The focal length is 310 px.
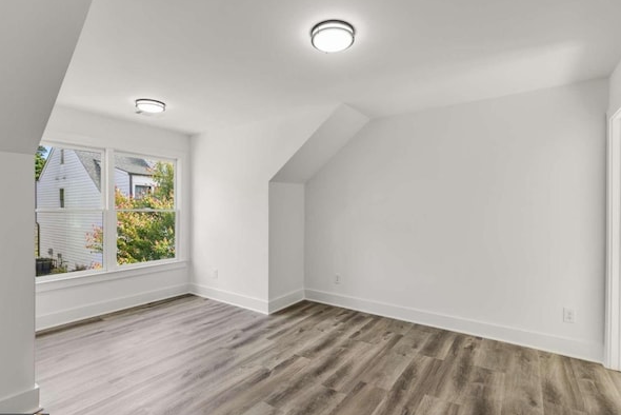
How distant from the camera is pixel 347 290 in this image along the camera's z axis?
13.5 feet

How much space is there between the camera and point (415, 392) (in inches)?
88.2

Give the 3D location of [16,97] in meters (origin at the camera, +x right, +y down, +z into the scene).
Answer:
(-1.55, -0.58, 1.70)

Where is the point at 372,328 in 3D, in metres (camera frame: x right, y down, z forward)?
(0.69, 1.34, 3.44)

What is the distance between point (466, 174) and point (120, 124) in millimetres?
4233

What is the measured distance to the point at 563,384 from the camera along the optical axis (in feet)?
7.54

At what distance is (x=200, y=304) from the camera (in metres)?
4.27

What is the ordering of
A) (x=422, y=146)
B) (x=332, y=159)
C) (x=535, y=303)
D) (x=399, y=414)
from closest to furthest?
(x=399, y=414), (x=535, y=303), (x=422, y=146), (x=332, y=159)

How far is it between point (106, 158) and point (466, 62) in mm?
4125

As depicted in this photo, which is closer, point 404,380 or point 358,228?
point 404,380

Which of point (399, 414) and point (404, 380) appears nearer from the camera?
point (399, 414)

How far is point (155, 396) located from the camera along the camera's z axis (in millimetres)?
2208

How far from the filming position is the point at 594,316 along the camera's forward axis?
2.66 m

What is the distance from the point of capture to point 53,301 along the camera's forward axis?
138 inches

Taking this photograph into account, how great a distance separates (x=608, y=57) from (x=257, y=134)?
344 cm

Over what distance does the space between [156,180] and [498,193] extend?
14.4 ft

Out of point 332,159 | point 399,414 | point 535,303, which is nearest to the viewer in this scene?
point 399,414

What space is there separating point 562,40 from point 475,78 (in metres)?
0.68

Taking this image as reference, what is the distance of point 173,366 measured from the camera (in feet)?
8.64

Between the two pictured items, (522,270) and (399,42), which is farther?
(522,270)

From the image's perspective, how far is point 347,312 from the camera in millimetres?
3961

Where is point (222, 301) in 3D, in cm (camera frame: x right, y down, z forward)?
(-122, 132, 439)

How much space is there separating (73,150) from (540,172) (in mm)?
5056
